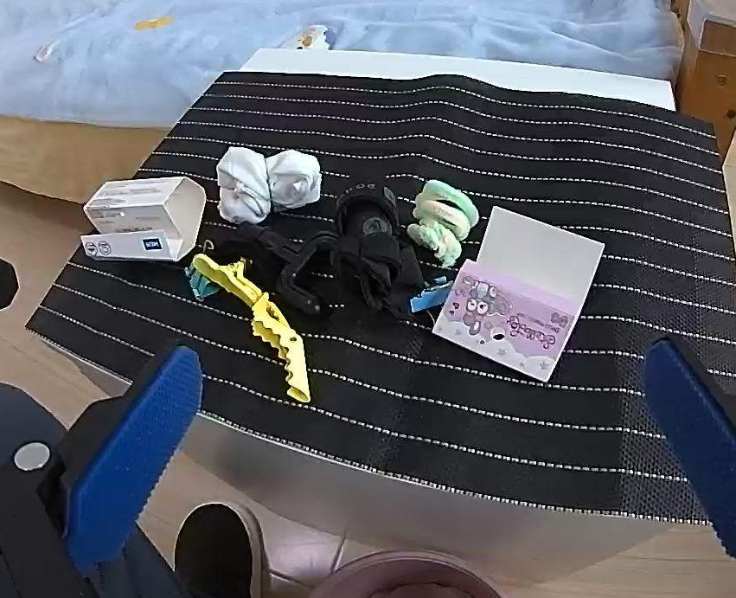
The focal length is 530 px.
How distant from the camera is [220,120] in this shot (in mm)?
419

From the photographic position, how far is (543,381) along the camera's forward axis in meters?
0.249

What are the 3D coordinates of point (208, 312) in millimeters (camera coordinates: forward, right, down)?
(306, -94, 10)

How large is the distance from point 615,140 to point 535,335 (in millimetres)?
177

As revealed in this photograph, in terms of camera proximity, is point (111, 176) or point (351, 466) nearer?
point (351, 466)

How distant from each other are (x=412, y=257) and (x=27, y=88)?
0.821 m

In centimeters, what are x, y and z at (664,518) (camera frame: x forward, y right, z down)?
(19.8, 12.7, 10.5)

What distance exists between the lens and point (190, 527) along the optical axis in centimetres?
67.3

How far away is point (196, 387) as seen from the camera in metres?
0.114

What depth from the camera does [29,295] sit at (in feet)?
3.336

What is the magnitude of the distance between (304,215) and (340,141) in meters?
0.074

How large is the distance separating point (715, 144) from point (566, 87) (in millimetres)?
129

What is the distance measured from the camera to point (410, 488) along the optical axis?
0.803 feet

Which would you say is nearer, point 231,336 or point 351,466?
point 351,466

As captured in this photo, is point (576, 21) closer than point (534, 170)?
No

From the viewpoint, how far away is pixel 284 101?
420mm

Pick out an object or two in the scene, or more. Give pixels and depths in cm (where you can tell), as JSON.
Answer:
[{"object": "yellow clip", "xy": [268, 318], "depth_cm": 27.5}, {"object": "white cardboard box", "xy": [143, 221], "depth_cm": 30.7}, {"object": "slipper", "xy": [225, 595], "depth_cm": 57.0}, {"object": "black striped mat", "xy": [506, 414], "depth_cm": 24.4}, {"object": "purple card pack", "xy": [519, 301], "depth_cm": 25.3}, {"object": "green hair tie", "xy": [443, 216]}]

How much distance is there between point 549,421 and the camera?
0.238 metres
